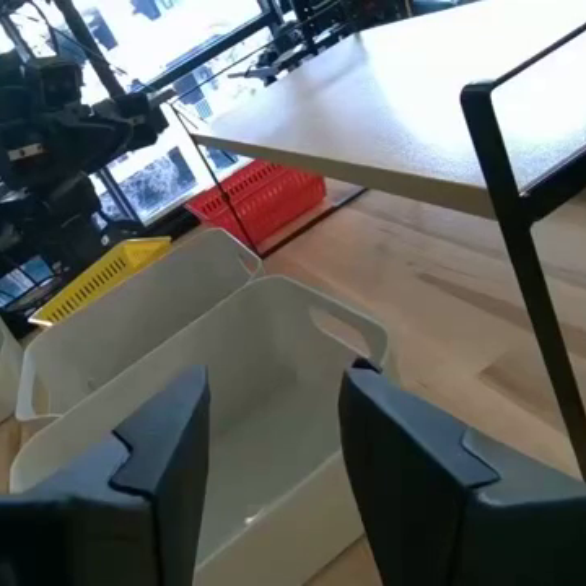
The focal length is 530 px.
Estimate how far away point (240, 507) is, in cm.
30.1
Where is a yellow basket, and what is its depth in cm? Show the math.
Pixel: (132, 254)
Edge pixels: (33, 321), (157, 238)
Size in the image = √((157 - 33)² + (321 - 238)²) = 149 px
Real size ≈ 16.3 cm
Depth = focal length · real size / size in the image = 530 · 16.3 / 149 = 58.0 cm
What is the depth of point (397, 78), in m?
0.330
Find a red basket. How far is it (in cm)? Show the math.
Pixel: (274, 192)
Edge pixels: (241, 170), (278, 230)
Size in the image = √((278 - 241)² + (230 - 170)²) = 70 px
Real size ≈ 7.8 cm
Depth = focal length · real size / size in the image = 530 · 7.8 / 70 = 59.1 cm
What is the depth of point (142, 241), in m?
0.608
